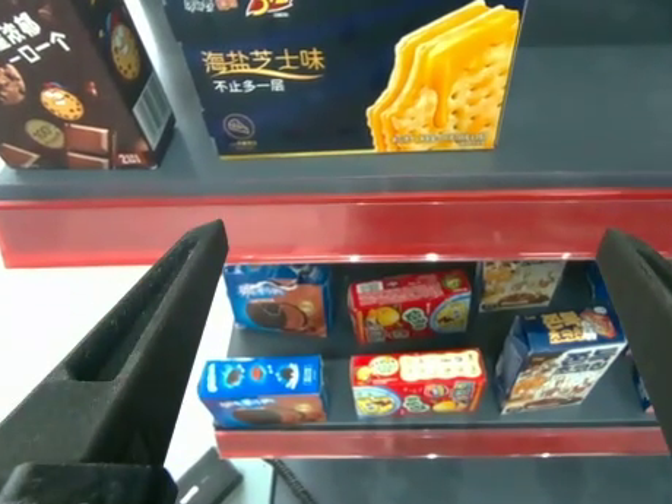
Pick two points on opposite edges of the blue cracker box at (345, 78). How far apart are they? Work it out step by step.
Physical size ≈ 15.0 cm
Opposite edges: (193, 78), (509, 78)
Apparent size = 509 - 193 = 316 px
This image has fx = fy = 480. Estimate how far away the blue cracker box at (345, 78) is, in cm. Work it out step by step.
Distance = focal length × physical size / apparent size = 480 × 15.0 / 316 = 22.8 cm
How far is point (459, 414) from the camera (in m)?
0.59
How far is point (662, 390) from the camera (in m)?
0.10
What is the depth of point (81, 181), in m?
0.26
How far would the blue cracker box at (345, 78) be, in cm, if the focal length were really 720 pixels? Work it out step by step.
Distance = focal length × physical size / apparent size = 720 × 15.0 / 316 = 34.2 cm
